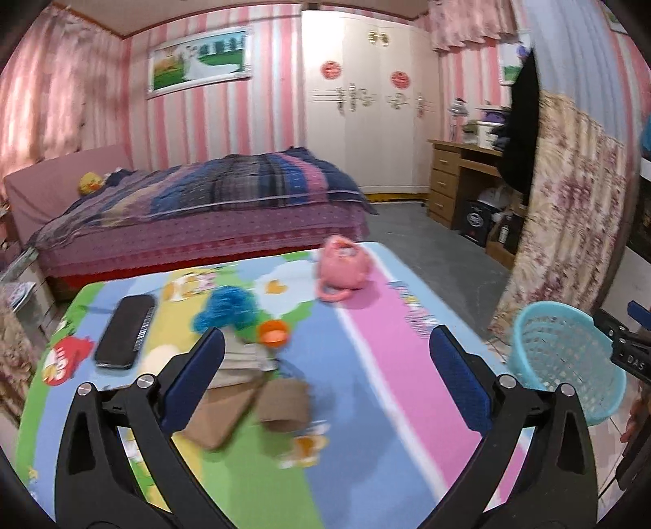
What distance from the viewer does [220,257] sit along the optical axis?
1.092m

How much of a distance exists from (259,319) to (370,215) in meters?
2.022

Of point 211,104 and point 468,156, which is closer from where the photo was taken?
point 468,156

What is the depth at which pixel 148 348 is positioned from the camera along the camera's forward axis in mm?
272

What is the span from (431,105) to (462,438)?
3020 millimetres

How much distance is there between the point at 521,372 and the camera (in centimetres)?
21.6

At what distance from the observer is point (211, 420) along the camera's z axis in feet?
0.643

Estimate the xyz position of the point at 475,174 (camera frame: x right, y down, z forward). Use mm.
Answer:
(1235, -692, 1719)

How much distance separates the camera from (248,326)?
0.324 m

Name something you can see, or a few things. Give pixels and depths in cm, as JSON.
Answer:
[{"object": "orange cap", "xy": [274, 331], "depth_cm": 31.4}, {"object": "black phone", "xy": [125, 331], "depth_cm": 27.4}, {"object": "colourful mat", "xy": [365, 407], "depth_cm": 22.0}, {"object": "pink toy", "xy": [344, 262], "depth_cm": 36.5}]

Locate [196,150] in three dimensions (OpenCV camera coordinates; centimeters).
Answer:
(-152.3, -127.7, 249.3)

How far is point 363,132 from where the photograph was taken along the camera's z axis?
2.280 m

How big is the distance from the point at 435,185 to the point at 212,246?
1.905m

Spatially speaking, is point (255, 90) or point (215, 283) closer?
point (215, 283)

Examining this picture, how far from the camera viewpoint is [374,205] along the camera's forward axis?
8.257 ft

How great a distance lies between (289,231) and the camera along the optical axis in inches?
43.77

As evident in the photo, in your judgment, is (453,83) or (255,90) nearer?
(453,83)

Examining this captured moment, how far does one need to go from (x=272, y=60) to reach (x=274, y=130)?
89.6 cm
